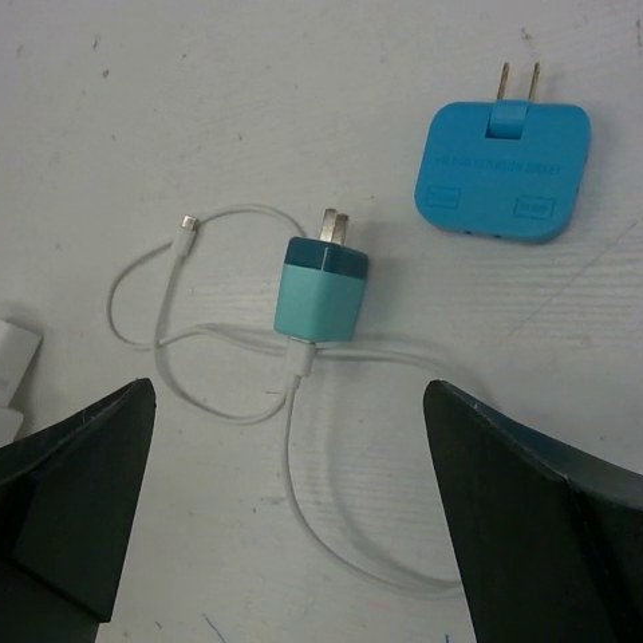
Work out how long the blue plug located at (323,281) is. 60 mm
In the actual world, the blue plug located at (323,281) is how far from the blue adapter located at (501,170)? 86 mm
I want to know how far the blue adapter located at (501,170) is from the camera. 216 mm
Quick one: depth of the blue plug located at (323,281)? 229 mm
